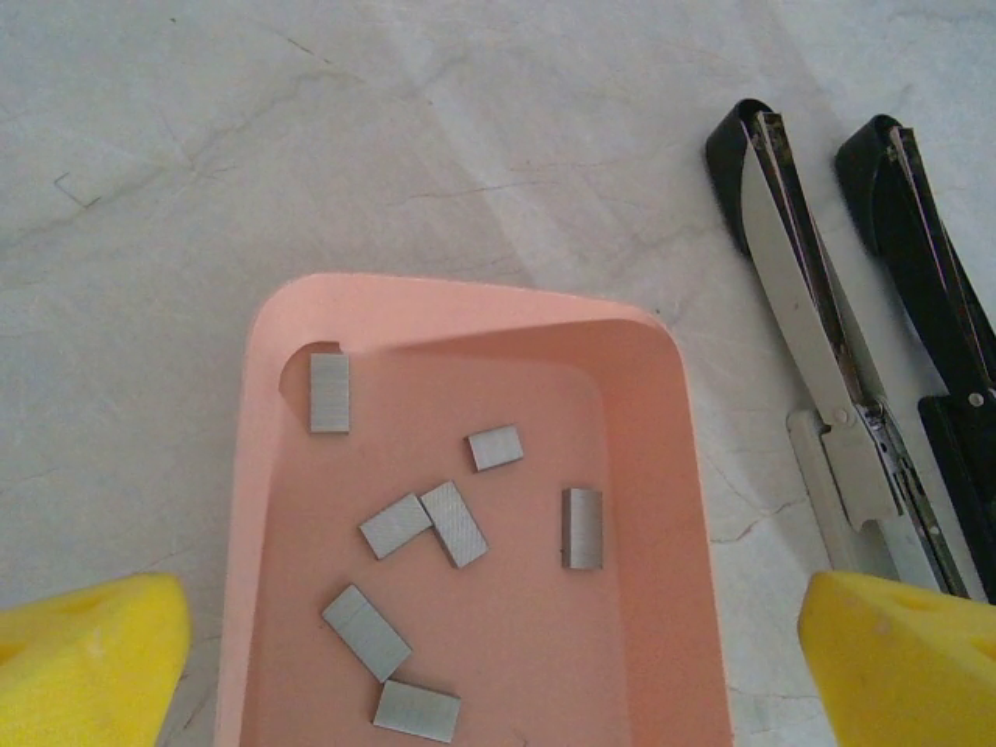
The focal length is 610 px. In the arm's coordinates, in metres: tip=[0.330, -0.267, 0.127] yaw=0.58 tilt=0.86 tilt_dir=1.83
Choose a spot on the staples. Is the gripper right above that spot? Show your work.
Staples: pixel (452, 522)
Where the gripper would land: (376, 601)
Gap right in the image ≈ 0.022 m
Gap up in the image ≈ 0.025 m
Image right, in the arm's axes = (cos(yaw), sin(yaw)) = (cos(0.58), sin(0.58)) = (0.836, 0.548)
Image up, in the arm's axes = (-sin(yaw), cos(yaw)) = (-0.548, 0.836)
Move = gap right × image right + gap up × image up = 0.022 × (0.836, 0.548) + 0.025 × (-0.548, 0.836) = (0.005, 0.033) m
Target = tip + move = (0.330, -0.267) + (0.005, 0.033) = (0.335, -0.234) m
Length of the move = √(0.005² + 0.033²) = 0.033 m
Lined up (within 0.02 m)? 0.033 ≥ 0.02, so no
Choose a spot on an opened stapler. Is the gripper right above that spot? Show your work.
Opened stapler: pixel (810, 327)
Where the gripper would land: (376, 601)
Gap right in the image ≈ 0.164 m
Gap up in the image ≈ 0.103 m
Image right, in the arm's axes = (cos(yaw), sin(yaw)) = (cos(0.58), sin(0.58)) = (0.836, 0.548)
Image up, in the arm's axes = (-sin(yaw), cos(yaw)) = (-0.548, 0.836)
Move = gap right × image right + gap up × image up = 0.164 × (0.836, 0.548) + 0.103 × (-0.548, 0.836) = (0.081, 0.176) m
Target = tip + move = (0.330, -0.267) + (0.081, 0.176) = (0.411, -0.091) m
Length of the move = √(0.081² + 0.176²) = 0.194 m
Lined up (within 0.02 m)? 0.194 ≥ 0.02, so no
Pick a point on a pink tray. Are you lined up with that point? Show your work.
Pink tray: pixel (467, 319)
Where the gripper would land: (376, 601)
Gap right in the image ≈ 0.019 m
Gap up in the image ≈ 0.084 m
Image right, in the arm's axes = (cos(yaw), sin(yaw)) = (cos(0.58), sin(0.58)) = (0.836, 0.548)
Image up, in the arm's axes = (-sin(yaw), cos(yaw)) = (-0.548, 0.836)
Move = gap right × image right + gap up × image up = 0.019 × (0.836, 0.548) + 0.084 × (-0.548, 0.836) = (-0.030, 0.081) m
Target = tip + move = (0.330, -0.267) + (-0.030, 0.081) = (0.300, -0.186) m
Length of the move = √((-0.030)² + 0.081²) = 0.086 m
Lined up (within 0.02 m)? 0.086 ≥ 0.02, so no
